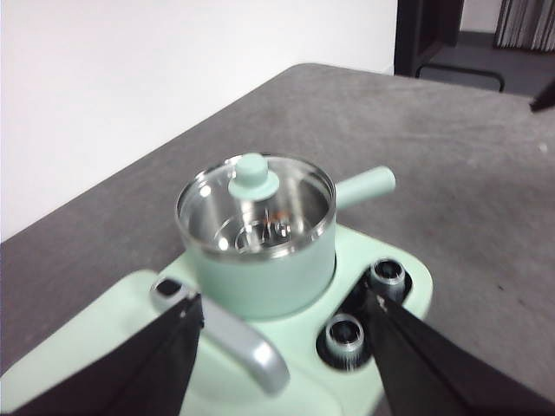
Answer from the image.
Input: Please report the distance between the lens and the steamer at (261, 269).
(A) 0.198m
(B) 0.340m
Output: (B)
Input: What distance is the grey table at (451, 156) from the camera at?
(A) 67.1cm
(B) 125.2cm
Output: (A)
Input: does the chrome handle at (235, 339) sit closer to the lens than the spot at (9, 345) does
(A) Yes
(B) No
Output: (A)
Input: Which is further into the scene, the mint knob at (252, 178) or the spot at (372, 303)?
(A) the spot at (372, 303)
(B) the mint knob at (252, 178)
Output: (B)
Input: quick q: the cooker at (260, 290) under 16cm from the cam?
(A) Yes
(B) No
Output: (B)
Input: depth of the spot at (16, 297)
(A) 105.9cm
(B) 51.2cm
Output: (B)
